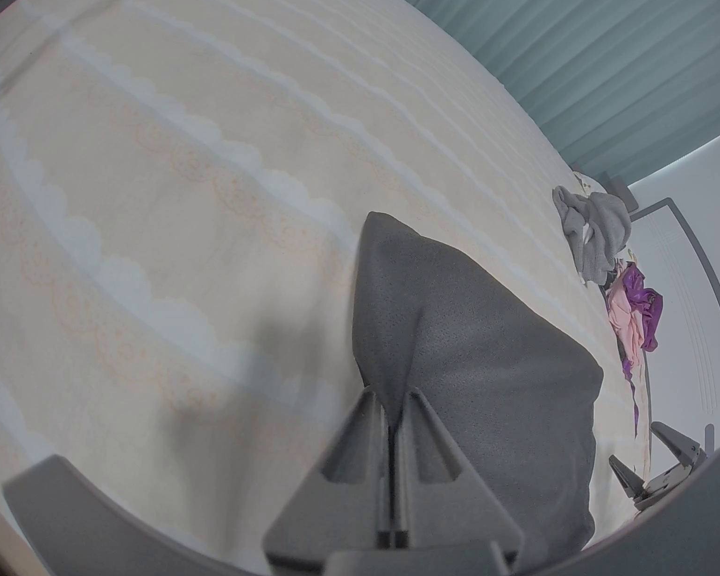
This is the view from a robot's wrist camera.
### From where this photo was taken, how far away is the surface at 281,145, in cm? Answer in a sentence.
In camera coordinates, the surface at 281,145 has a depth of 11.8 centimeters.

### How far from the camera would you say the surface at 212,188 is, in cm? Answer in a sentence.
The camera's distance to the surface at 212,188 comes out to 9.5 centimeters.

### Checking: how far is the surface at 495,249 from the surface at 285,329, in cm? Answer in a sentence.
A straight line from the surface at 495,249 to the surface at 285,329 would be 17.9 centimeters long.

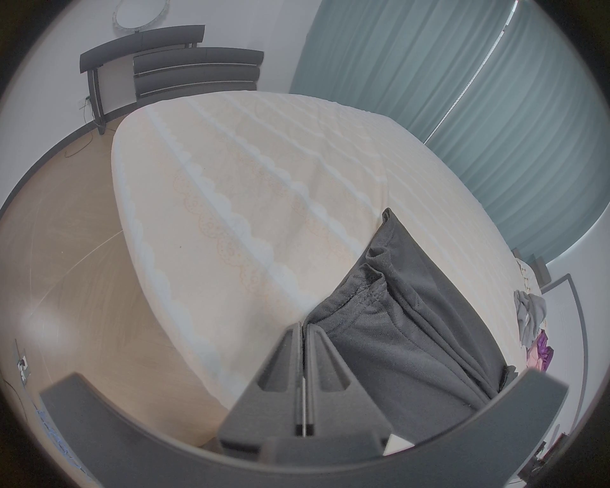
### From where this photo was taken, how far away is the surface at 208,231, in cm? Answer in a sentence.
In camera coordinates, the surface at 208,231 has a depth of 12.0 centimeters.

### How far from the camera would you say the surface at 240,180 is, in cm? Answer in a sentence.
The camera's distance to the surface at 240,180 comes out to 15.4 centimeters.

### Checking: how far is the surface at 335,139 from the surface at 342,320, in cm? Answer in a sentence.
A straight line from the surface at 335,139 to the surface at 342,320 would be 30.4 centimeters long.

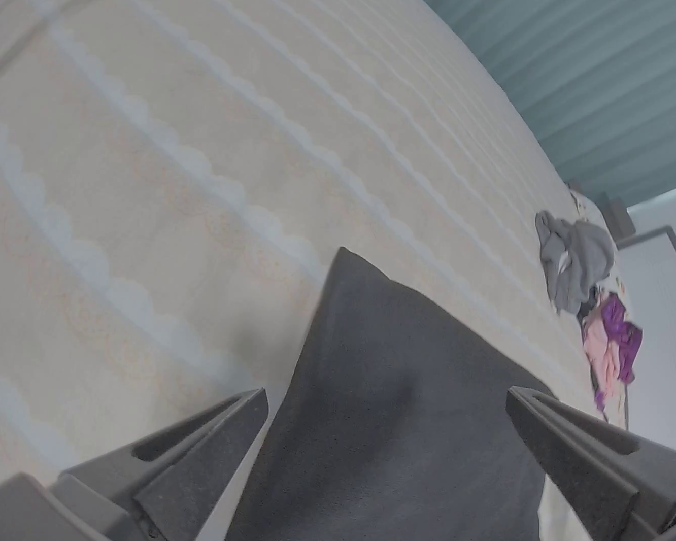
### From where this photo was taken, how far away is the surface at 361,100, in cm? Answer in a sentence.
In camera coordinates, the surface at 361,100 has a depth of 23.9 centimeters.

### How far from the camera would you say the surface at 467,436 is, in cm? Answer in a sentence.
The camera's distance to the surface at 467,436 comes out to 15.6 centimeters.

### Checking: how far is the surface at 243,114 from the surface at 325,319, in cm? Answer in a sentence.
A straight line from the surface at 243,114 to the surface at 325,319 would be 14.9 centimeters long.

